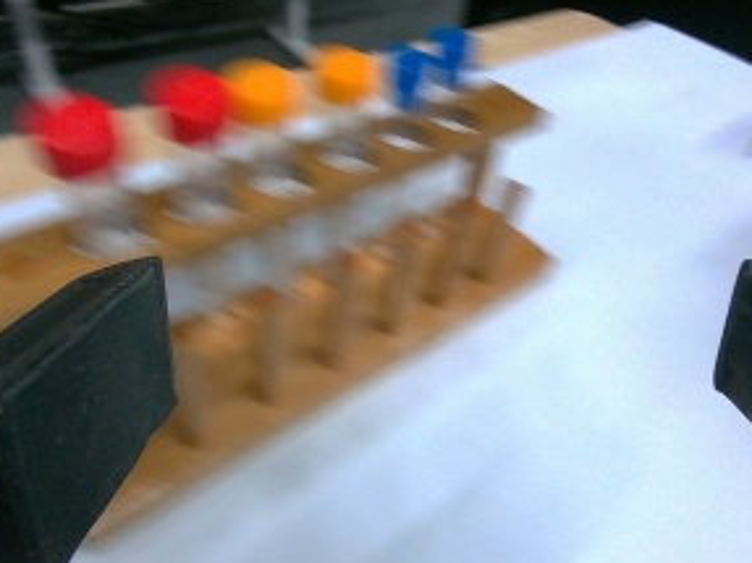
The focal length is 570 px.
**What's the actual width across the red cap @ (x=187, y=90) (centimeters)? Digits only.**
2.0

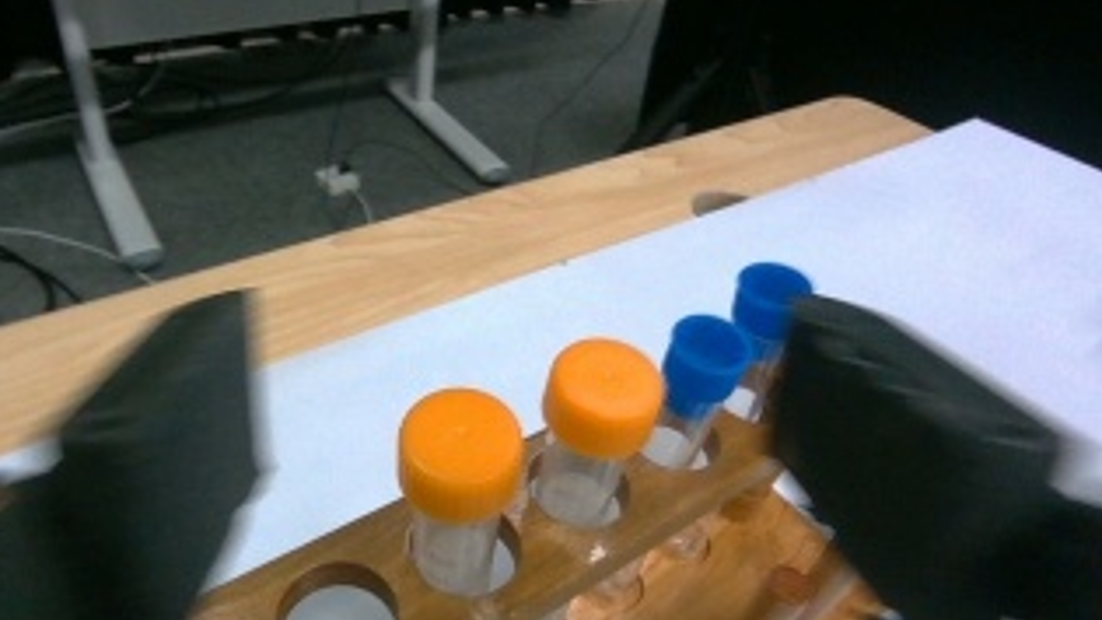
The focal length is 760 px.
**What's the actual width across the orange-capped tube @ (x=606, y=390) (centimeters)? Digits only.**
1.8

